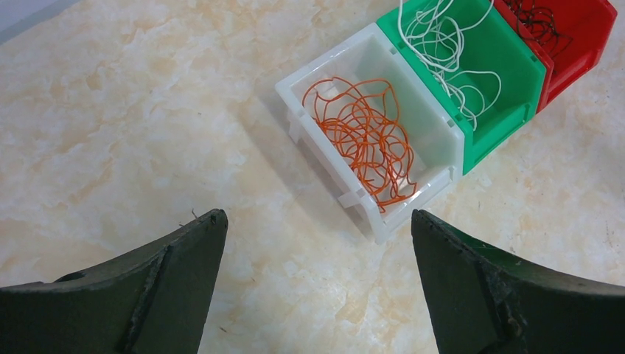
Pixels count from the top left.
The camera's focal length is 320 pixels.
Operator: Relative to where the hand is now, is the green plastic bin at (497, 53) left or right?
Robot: right
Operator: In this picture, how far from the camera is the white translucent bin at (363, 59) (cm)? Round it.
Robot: 34 cm
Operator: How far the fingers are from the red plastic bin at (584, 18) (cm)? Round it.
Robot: 44 cm
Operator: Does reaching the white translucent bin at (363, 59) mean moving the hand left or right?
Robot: right
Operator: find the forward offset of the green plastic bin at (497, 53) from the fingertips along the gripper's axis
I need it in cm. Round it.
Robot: 25 cm
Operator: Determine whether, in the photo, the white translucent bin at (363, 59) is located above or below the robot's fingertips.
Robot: above
